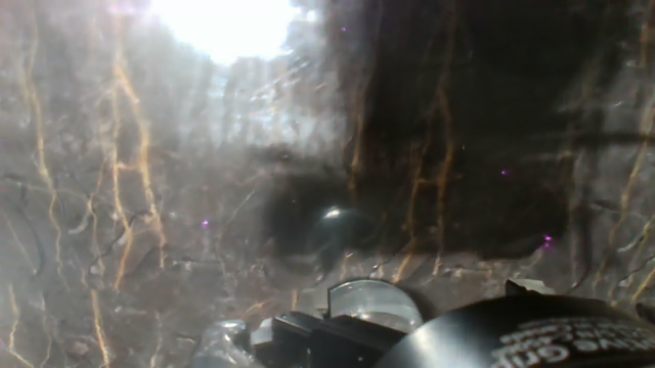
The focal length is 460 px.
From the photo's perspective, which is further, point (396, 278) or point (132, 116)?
point (396, 278)

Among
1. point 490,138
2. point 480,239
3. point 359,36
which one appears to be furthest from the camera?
point 480,239

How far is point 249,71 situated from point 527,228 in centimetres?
16.7

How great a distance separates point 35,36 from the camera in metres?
0.20

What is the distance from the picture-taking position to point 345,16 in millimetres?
205

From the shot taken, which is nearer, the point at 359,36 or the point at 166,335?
the point at 359,36

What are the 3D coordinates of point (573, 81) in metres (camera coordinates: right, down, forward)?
(0.115, -0.051, 0.223)

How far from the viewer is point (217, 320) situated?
0.26 m

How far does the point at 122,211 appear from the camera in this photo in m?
0.23

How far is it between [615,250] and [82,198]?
0.934 ft

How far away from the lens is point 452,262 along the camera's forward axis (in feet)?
0.84

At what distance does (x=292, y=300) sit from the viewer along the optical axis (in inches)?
10.16

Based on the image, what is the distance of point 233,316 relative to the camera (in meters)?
0.26

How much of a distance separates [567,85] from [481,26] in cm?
5.3

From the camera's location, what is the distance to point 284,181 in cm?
23.2

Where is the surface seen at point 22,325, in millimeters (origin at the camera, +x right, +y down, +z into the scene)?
(-169, 75, 251)

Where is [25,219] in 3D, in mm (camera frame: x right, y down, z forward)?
(-152, 16, 229)

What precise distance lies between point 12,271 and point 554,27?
29.2cm

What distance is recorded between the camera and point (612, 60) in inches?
8.71

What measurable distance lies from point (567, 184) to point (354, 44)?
13.4 cm

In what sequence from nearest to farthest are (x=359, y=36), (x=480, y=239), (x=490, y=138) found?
1. (x=359, y=36)
2. (x=490, y=138)
3. (x=480, y=239)

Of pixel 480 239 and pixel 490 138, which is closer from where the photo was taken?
pixel 490 138

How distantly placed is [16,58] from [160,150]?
0.230 ft
